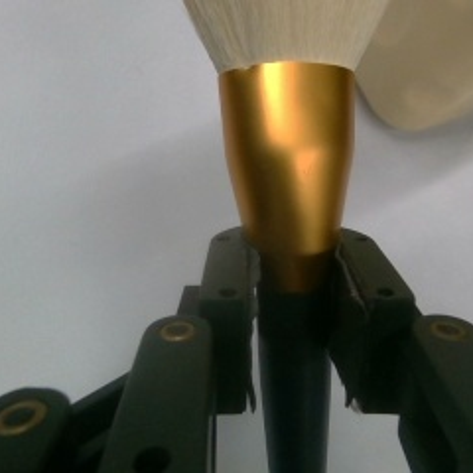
Input: What's the distance to the gold ferrule from the camera position (inches)? No need to be exact.
Output: Relative to the camera, the gold ferrule sits at a depth of 3in.
Input: Does the gold ferrule measure less than 0.4in from side to side? Return a boolean.
Output: False
